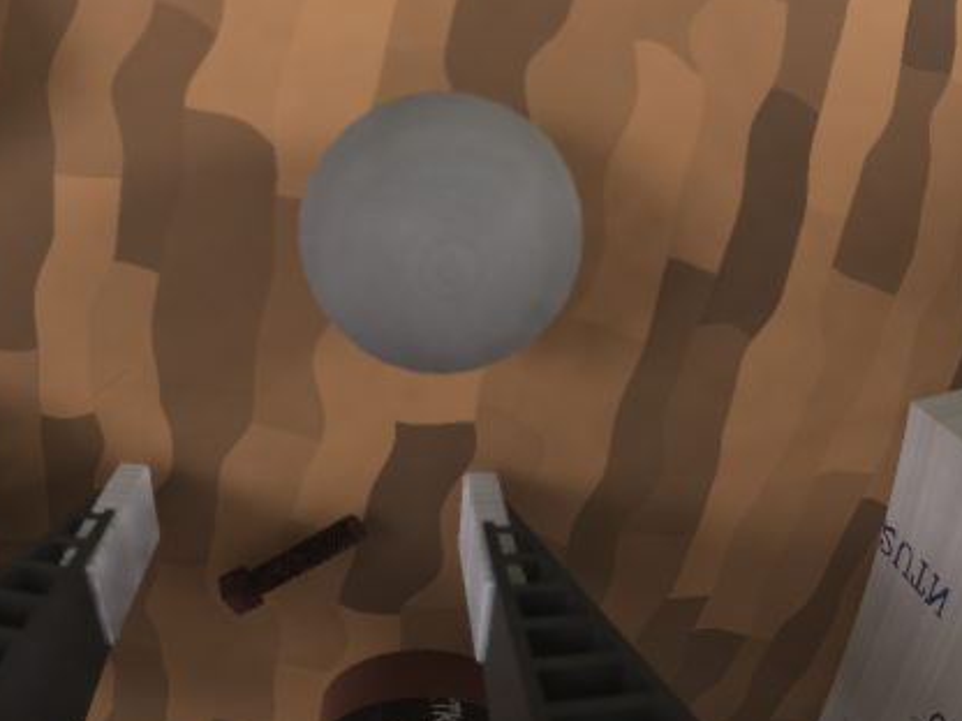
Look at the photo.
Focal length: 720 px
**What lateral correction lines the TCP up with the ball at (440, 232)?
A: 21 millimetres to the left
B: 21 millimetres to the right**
B

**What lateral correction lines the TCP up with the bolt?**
4 millimetres to the left

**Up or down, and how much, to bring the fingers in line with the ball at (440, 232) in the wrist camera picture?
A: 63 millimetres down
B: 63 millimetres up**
B

